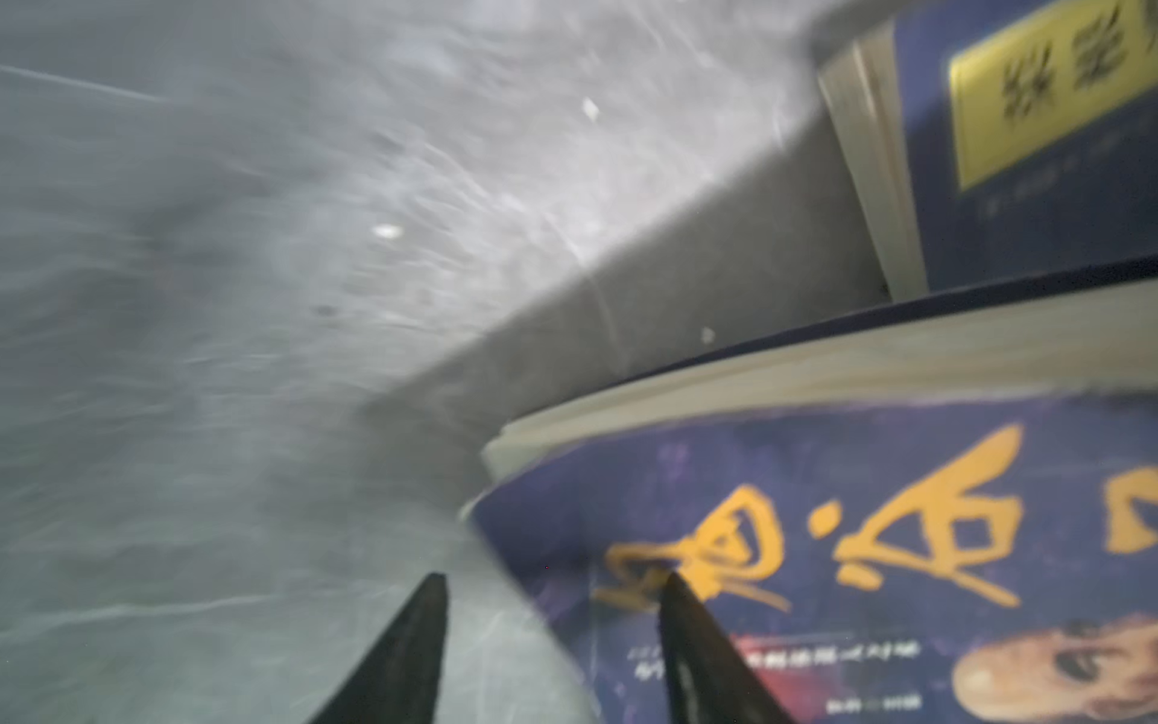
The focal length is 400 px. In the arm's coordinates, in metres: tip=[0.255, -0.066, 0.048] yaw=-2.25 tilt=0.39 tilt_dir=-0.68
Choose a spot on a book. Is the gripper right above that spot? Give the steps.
Book: at (995, 101)
Going straight down, the gripper lands at: (552, 517)
Offset right in the image ≈ 0.120 m
Offset up in the image ≈ 0.115 m
Image right, in the arm's axes = (cos(yaw), sin(yaw)) = (cos(-2.25), sin(-2.25)) = (-0.628, -0.778)
Image up, in the arm's axes = (-sin(yaw), cos(yaw)) = (0.778, -0.628)
Move = offset right × image right + offset up × image up = 0.120 × (-0.628, -0.778) + 0.115 × (0.778, -0.628) = (0.014, -0.166) m
New position = tip + move = (0.255, -0.066) + (0.014, -0.166) = (0.269, -0.232) m
Distance to move = √(0.014² + (-0.166)²) = 0.167 m
Lined up (within 0.02 m)? 0.167 ≥ 0.02, so no
